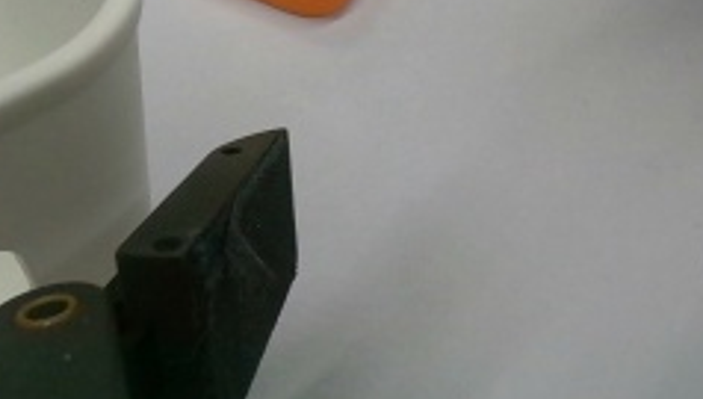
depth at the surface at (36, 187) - 7.5 cm.
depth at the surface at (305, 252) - 16.8 cm.
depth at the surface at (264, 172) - 9.1 cm.
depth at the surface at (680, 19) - 24.6 cm.
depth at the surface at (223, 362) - 7.7 cm.
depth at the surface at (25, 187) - 7.4 cm.
